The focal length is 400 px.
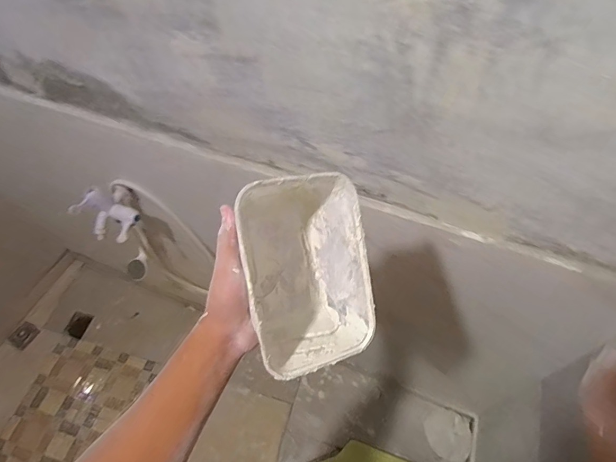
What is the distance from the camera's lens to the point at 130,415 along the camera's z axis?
0.399 metres

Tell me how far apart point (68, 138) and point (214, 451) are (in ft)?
4.025

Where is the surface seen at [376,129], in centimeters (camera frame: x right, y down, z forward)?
(9.3, -13.6, 54.1)

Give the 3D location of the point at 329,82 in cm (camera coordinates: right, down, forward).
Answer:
(2.8, -19.1, 52.0)

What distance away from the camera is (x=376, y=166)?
60.5 centimetres

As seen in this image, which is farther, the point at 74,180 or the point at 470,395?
the point at 74,180

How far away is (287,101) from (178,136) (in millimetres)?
290

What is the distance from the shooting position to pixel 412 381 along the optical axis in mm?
1425

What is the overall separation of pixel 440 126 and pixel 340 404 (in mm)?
1217

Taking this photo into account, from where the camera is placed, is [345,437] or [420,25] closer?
[420,25]

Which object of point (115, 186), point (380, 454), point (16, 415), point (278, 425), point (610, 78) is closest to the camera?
point (610, 78)

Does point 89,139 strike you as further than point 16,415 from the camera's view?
No

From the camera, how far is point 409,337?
143.3 cm

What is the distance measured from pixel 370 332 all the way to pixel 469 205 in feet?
0.945

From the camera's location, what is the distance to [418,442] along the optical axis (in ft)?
4.522

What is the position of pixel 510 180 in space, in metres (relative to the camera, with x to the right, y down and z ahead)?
(0.260, -0.065, 0.512)

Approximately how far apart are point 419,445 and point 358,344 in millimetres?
1207

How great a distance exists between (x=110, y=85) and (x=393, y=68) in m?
0.532

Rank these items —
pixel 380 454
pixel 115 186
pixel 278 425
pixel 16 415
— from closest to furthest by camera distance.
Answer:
pixel 115 186
pixel 380 454
pixel 278 425
pixel 16 415

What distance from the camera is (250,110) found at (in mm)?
618

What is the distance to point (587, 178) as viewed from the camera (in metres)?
0.468

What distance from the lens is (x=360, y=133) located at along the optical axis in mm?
563

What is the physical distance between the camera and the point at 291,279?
0.430 m
